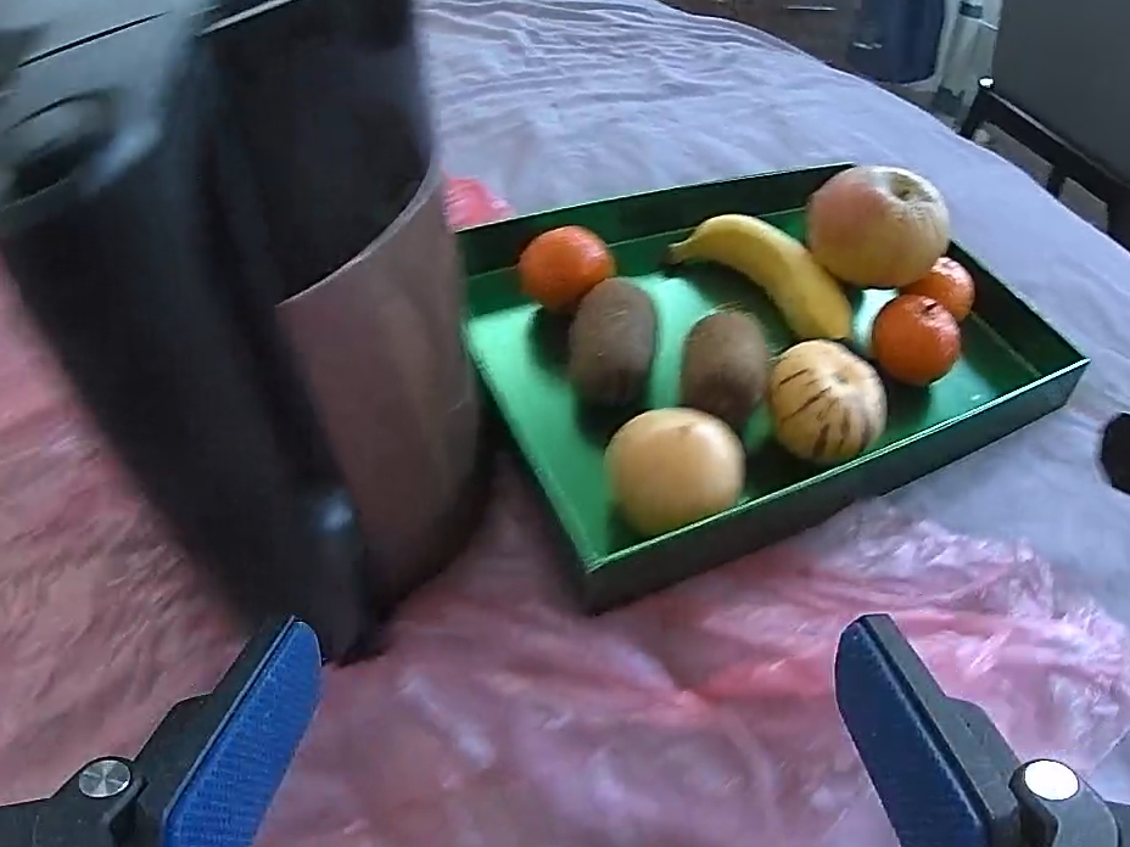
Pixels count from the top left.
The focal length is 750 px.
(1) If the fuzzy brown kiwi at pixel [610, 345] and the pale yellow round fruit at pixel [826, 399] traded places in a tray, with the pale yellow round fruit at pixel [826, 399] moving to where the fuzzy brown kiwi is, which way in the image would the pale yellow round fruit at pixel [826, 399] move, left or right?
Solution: left
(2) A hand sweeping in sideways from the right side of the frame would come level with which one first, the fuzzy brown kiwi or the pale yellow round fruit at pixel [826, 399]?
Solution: the pale yellow round fruit
